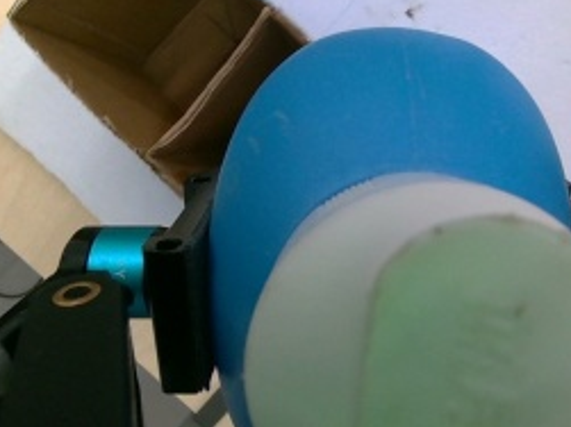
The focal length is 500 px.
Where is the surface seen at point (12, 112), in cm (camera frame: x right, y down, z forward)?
(-23.2, -8.7, 43.8)

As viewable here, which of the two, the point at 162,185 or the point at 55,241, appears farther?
the point at 55,241

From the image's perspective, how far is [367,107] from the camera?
8.0 cm

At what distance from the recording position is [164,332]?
85 mm

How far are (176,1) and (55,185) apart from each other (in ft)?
0.652

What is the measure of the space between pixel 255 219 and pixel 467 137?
0.121 feet

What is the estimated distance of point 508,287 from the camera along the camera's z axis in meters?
0.053

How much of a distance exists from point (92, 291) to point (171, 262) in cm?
1.2

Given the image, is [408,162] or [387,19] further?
[387,19]

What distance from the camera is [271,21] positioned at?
0.767ft

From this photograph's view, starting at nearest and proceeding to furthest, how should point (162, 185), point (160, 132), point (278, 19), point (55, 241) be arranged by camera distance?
point (278, 19) → point (160, 132) → point (162, 185) → point (55, 241)

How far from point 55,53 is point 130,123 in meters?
0.055

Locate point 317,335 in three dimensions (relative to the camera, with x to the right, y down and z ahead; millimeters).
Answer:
(4, 14, 57)

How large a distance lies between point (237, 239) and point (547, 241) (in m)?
0.048

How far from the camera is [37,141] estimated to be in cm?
43.9

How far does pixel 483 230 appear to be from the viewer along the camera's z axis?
53 millimetres

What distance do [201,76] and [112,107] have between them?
0.462 ft

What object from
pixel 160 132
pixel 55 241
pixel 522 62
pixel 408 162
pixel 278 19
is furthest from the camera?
pixel 55 241

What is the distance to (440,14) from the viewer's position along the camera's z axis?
0.373m

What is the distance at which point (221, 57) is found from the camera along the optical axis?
1.303 feet

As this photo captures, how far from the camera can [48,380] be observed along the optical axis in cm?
6.0

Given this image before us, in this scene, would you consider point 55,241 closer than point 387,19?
No

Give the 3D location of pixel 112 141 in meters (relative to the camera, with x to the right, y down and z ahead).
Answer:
(-0.145, -0.061, 0.428)
